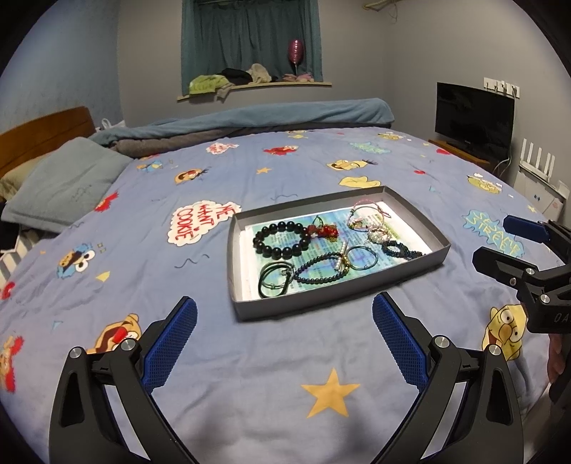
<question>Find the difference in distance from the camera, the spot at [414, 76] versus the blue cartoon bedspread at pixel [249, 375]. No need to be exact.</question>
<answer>Depth difference is 1.24 m.</answer>
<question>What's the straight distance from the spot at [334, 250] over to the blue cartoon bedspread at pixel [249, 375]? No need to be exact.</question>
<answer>It's about 0.21 m.</answer>
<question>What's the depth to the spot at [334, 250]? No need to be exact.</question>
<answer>0.32 m.</answer>
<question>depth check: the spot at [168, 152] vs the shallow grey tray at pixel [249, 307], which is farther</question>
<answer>That's the spot at [168, 152].</answer>
